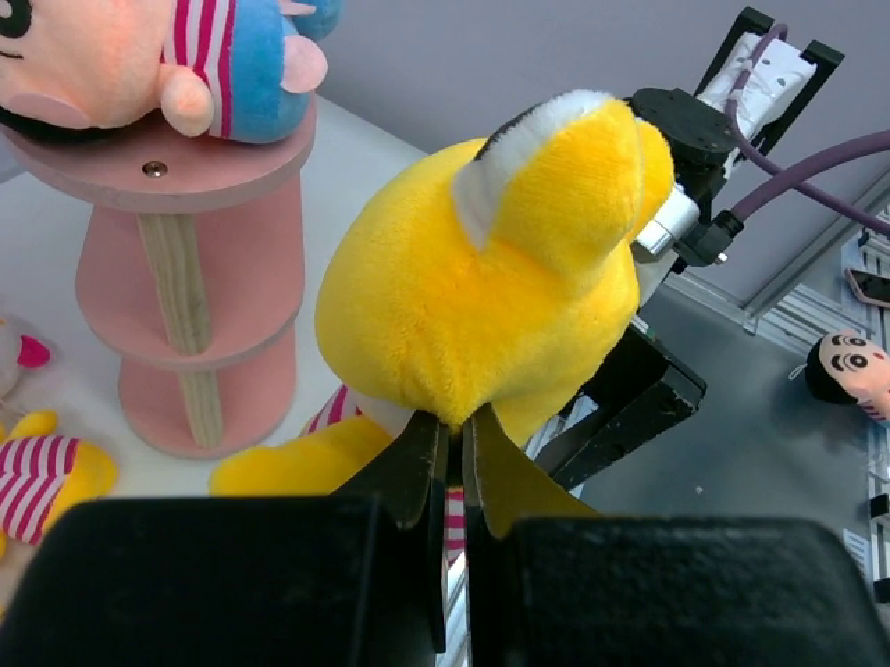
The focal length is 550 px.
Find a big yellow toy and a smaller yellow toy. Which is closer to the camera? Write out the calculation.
Big yellow toy: pixel (480, 284), depth: about 11.9 cm
Smaller yellow toy: pixel (50, 471), depth: about 44.3 cm
Compare the depths: 11.9 < 44.3
Closer: big yellow toy
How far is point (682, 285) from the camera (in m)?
0.92
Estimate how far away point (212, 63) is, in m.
0.27
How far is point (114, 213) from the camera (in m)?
0.47
